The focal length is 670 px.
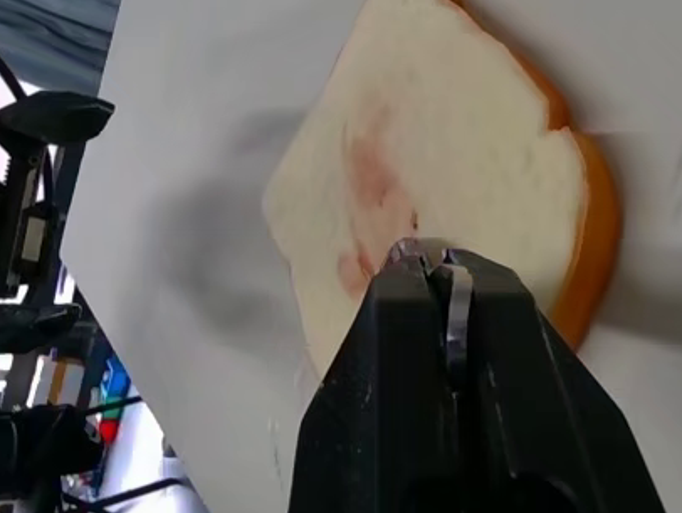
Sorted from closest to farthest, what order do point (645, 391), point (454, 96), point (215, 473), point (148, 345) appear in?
point (645, 391) < point (454, 96) < point (215, 473) < point (148, 345)

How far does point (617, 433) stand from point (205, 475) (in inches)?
10.20

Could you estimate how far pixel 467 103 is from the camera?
0.168 metres

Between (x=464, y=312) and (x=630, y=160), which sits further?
(x=630, y=160)

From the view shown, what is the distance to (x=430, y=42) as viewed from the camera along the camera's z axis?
186 mm

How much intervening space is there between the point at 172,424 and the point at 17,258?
0.366ft

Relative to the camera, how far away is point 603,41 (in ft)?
0.477

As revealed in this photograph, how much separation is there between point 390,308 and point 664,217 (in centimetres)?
7.8

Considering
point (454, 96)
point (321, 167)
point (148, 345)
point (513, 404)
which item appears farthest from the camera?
point (148, 345)

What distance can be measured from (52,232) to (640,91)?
25.9 cm

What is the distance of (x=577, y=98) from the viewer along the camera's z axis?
149mm

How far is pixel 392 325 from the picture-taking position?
0.075m

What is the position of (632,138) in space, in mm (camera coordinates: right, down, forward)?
(61, -25, 136)

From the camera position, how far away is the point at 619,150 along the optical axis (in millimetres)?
138

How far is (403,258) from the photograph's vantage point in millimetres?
93

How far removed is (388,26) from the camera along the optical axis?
0.206 meters

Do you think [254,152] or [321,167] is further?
[254,152]

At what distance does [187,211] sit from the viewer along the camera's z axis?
377mm

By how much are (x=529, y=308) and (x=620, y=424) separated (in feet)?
0.052

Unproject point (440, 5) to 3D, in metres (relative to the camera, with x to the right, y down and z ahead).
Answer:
(0.029, -0.071, 0.184)

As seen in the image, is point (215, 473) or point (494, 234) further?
point (215, 473)

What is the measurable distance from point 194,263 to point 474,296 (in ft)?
0.948

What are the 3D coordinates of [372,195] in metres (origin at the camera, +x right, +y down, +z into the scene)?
(0.010, -0.018, 0.200)
